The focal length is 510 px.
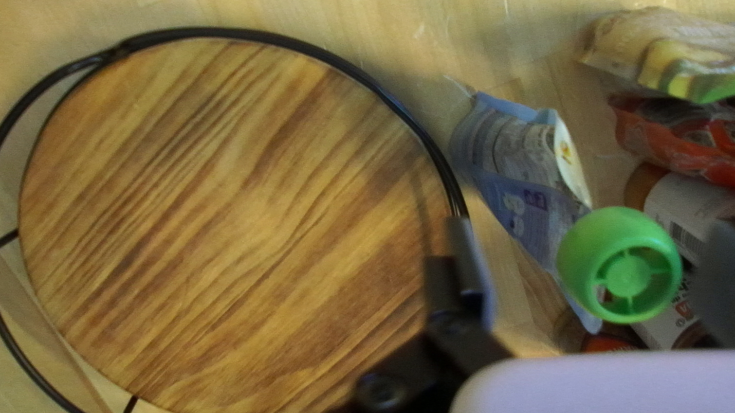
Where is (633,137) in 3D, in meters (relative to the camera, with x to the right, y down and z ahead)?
(0.133, -0.035, 0.252)

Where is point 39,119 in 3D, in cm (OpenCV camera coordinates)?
(-17.0, -4.5, 26.8)

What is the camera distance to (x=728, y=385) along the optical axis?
2.92 inches

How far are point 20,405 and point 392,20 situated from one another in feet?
1.108

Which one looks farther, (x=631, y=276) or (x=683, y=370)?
(x=631, y=276)

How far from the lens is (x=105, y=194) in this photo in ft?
0.846

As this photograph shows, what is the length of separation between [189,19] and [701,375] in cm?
25.4

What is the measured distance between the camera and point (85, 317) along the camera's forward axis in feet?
0.930

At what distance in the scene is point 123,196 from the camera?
0.258 meters

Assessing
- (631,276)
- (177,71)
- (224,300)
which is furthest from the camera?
(224,300)

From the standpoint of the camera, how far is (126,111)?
0.796ft

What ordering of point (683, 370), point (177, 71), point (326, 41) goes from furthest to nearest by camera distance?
point (326, 41) > point (177, 71) > point (683, 370)

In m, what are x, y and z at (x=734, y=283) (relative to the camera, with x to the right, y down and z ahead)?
(0.101, 0.021, 0.138)

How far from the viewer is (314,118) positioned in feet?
0.809

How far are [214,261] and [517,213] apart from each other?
160mm

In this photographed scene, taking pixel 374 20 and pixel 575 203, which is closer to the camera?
pixel 575 203

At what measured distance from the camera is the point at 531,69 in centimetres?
26.4

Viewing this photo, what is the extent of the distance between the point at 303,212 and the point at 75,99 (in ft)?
0.386

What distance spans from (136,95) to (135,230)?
70 millimetres

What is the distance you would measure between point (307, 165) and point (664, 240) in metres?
0.165

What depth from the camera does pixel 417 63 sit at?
0.861ft

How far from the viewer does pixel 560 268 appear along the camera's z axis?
5.78 inches

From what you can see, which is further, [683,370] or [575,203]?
[575,203]
